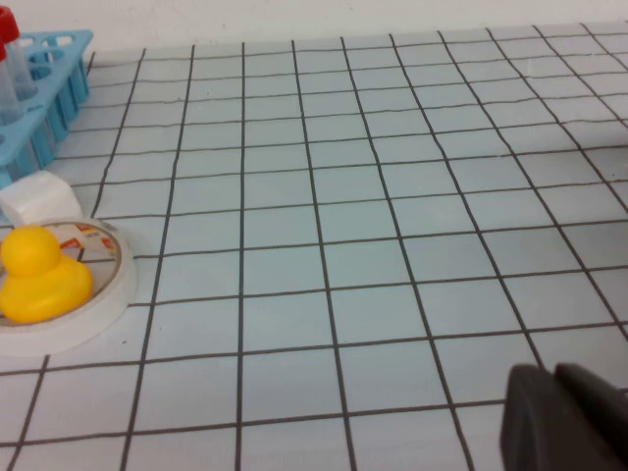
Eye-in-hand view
The nearer to the camera, of the rack at <44, 93> and pixel <414, 299>, is pixel <414, 299>.
Of pixel <328, 250> and pixel <390, 148>, the more remote from the camera is pixel <390, 148>.
Seen from the camera, pixel <283, 184> lies further off than pixel <147, 430> by about 12.6 centimetres.
